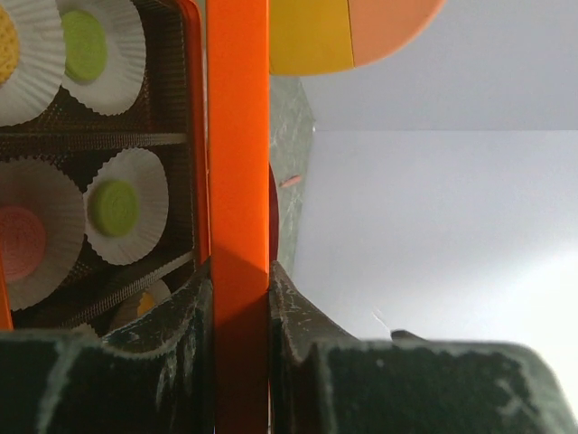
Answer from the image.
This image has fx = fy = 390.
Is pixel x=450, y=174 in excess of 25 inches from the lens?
yes
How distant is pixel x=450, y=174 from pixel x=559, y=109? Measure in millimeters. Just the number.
235
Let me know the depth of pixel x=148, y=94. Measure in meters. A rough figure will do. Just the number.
0.33
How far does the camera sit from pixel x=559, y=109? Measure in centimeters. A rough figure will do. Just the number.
82
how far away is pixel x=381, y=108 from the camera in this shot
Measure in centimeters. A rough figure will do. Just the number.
91
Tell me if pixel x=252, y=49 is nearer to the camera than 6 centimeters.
no
